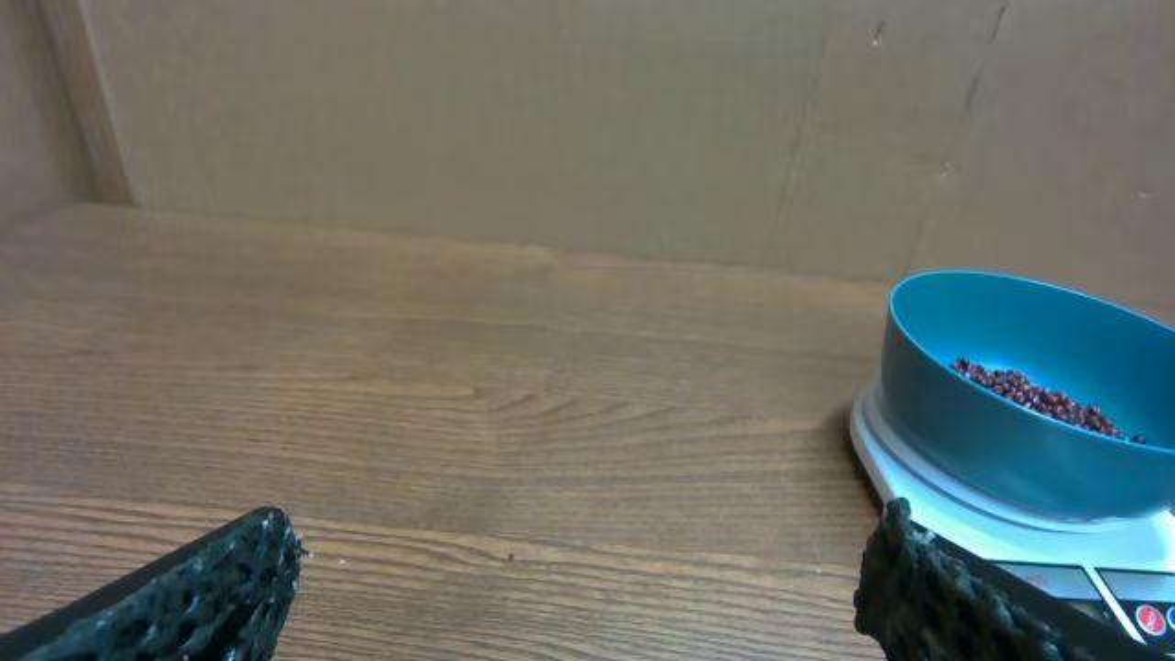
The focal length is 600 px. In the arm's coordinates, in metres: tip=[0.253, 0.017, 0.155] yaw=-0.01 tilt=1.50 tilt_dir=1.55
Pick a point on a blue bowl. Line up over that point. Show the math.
Blue bowl: pixel (1021, 324)
Spot straight below the gripper: below the image
Error right in the image ≈ 0.283 m
Error up in the image ≈ 0.262 m
Image right, in the arm's axes = (cos(yaw), sin(yaw)) = (cos(-0.01), sin(-0.01)) = (1.000, -0.010)
Image up, in the arm's axes = (-sin(yaw), cos(yaw)) = (0.010, 1.000)
Move = error right · image right + error up · image up = 0.283 · (1.000, -0.010) + 0.262 · (0.010, 1.000) = (0.286, 0.259) m
New position = tip + move = (0.253, 0.017) + (0.286, 0.259) = (0.539, 0.276) m
Length of the move = √(0.286² + 0.259²) = 0.386 m
Lined up before the move (within 0.02 m)? 0.386 ≥ 0.02, so no
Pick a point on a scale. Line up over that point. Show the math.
Scale: pixel (1098, 562)
Spot straight below the gripper: below the image
Error right in the image ≈ 0.261 m
Error up in the image ≈ 0.126 m
Image right, in the arm's axes = (cos(yaw), sin(yaw)) = (cos(-0.01), sin(-0.01)) = (1.000, -0.010)
Image up, in the arm's axes = (-sin(yaw), cos(yaw)) = (0.010, 1.000)
Move = error right · image right + error up · image up = 0.261 · (1.000, -0.010) + 0.126 · (0.010, 1.000) = (0.262, 0.123) m
New position = tip + move = (0.253, 0.017) + (0.262, 0.123) = (0.515, 0.140) m
Length of the move = √(0.262² + 0.123²) = 0.289 m
Lined up before the move (within 0.02 m)? 0.289 ≥ 0.02, so no
